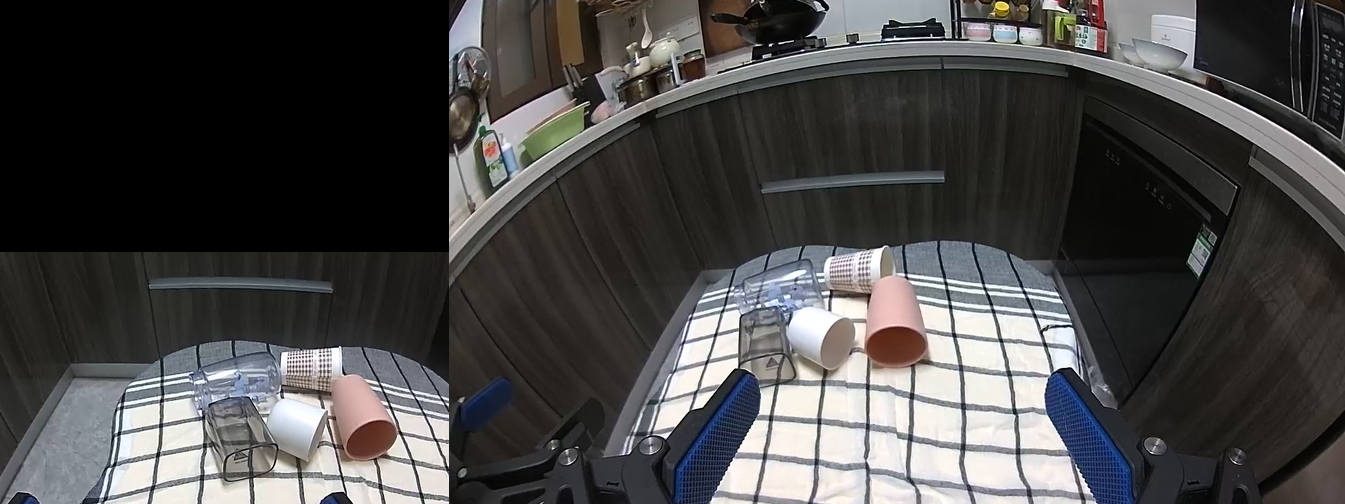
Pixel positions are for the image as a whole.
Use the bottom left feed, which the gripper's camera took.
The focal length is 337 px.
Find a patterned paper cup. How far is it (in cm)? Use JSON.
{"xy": [312, 368], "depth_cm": 46.7}
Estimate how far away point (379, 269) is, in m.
0.857
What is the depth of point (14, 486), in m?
1.026
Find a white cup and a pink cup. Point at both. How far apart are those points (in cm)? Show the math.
White cup: at (296, 426), depth ≈ 38.3 cm
Pink cup: at (366, 419), depth ≈ 36.0 cm
Gap across the image ≈ 8.6 cm
Depth gap = 38.3 - 36.0 = 2.3 cm
Straight-line distance = √(gap across the image² + depth gap²) = √(8.6² + 2.3²) = 8.9 cm
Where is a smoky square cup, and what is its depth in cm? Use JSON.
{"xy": [240, 439], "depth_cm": 42.5}
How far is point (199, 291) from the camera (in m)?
1.051
